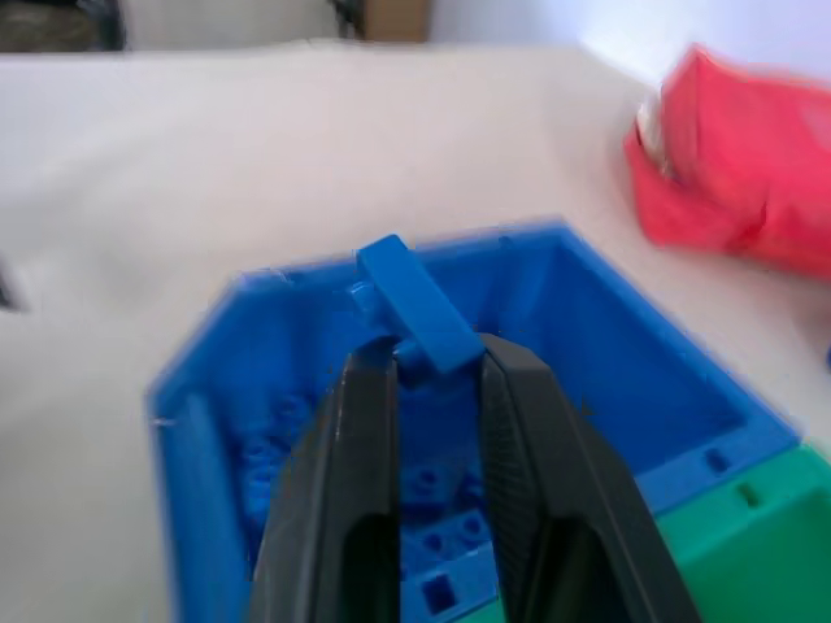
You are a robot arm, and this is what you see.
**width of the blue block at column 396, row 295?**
1.3 centimeters

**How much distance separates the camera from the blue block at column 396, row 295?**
9.8 centimeters

